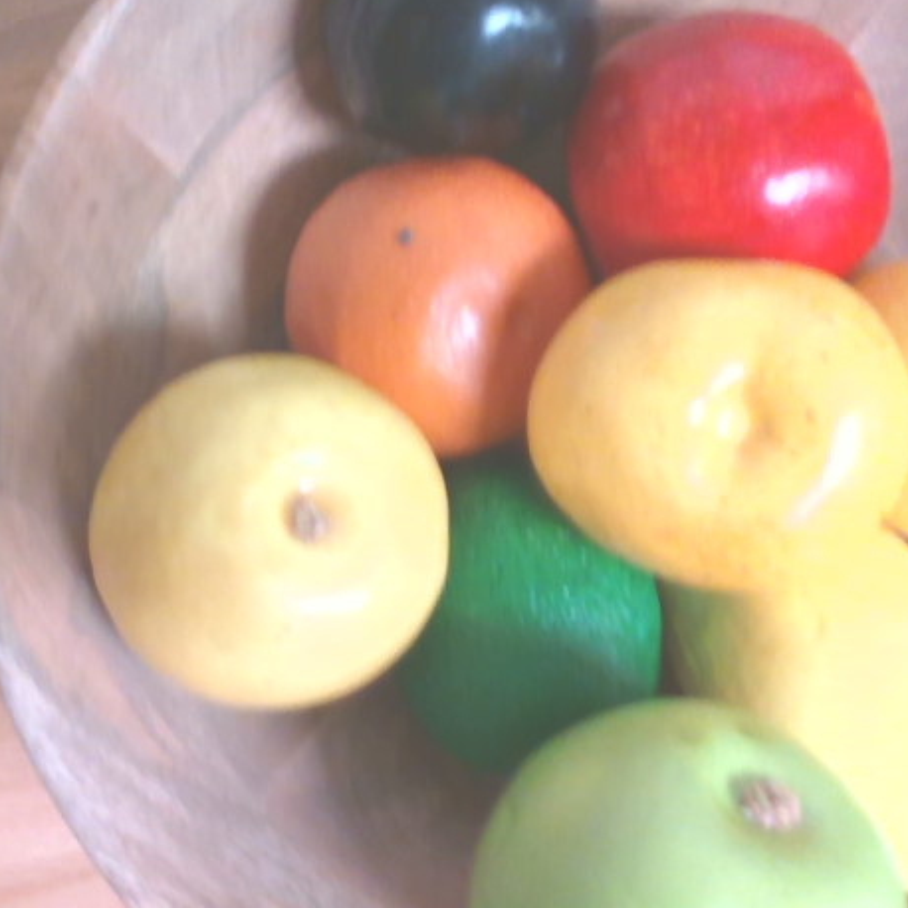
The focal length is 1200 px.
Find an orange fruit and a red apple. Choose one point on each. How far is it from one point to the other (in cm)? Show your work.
Orange fruit: at (441, 304), depth ≈ 26.4 cm
Red apple: at (732, 145), depth ≈ 25.3 cm
Difference across the image ≈ 6.7 cm
Depth difference = 26.4 - 25.3 = 1.1 cm
Total distance = √(difference across the image² + depth difference²) = √(6.7² + 1.1²) = 6.8 cm
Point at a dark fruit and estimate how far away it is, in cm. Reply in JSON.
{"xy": [460, 40], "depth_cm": 25.9}
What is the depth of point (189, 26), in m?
0.272
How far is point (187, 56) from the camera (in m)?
0.277
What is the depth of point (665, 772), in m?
0.232
